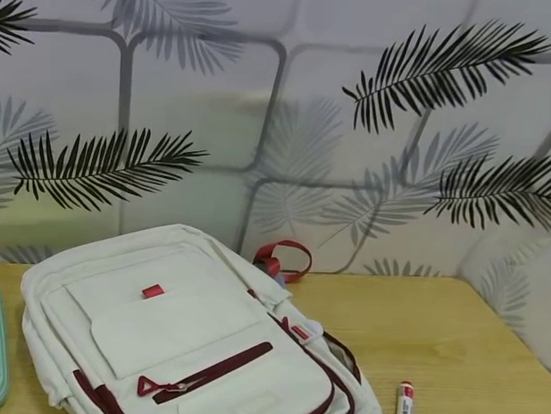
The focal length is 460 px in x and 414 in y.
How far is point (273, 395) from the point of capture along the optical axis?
18.96 inches

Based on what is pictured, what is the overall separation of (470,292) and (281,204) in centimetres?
38.4

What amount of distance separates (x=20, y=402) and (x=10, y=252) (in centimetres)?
28.9

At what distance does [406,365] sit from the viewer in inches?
26.43

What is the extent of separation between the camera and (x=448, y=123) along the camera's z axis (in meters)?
0.690

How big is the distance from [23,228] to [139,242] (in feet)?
0.595

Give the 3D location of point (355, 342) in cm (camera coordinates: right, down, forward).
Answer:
(11.4, 21.8, 70.1)

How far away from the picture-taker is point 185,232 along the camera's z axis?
702 millimetres

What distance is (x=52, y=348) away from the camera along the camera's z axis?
0.459 m

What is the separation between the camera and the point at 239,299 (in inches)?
23.89

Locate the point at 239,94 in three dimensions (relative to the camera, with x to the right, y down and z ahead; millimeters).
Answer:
(-46, -157, 608)

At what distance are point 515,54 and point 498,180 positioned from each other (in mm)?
204

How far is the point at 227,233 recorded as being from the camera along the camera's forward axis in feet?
2.422

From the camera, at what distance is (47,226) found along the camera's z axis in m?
0.648

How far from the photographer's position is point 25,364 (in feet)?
1.658

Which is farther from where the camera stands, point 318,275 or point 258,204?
point 318,275

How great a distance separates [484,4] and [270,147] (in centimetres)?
28.5

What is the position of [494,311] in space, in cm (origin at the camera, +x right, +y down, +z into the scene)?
(34.1, 18.8, 83.0)

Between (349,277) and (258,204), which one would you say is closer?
(258,204)

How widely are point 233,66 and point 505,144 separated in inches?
15.67
